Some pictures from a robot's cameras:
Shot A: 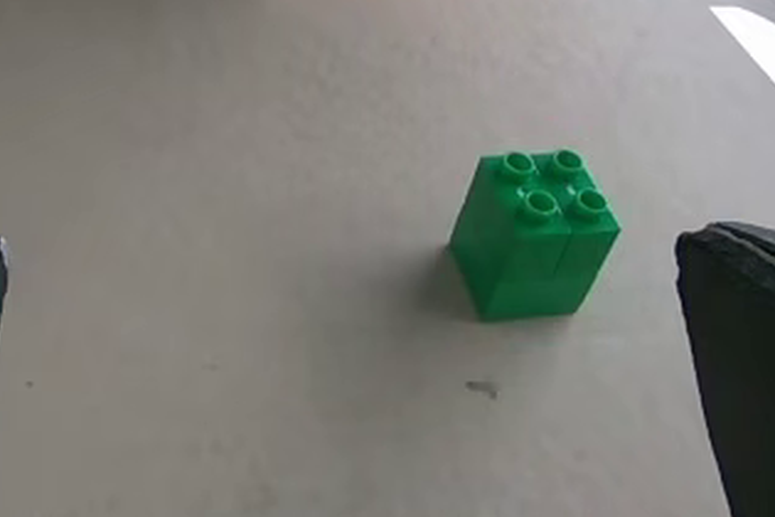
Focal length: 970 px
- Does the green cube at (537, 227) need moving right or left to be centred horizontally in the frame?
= left
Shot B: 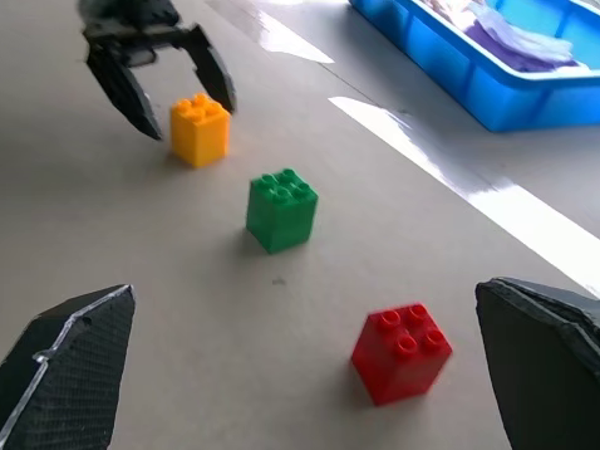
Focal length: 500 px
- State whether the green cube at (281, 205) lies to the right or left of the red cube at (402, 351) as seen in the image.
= left
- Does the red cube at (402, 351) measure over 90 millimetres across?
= No
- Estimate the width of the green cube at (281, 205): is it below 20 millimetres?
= No
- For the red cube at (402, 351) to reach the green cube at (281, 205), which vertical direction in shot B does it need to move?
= up
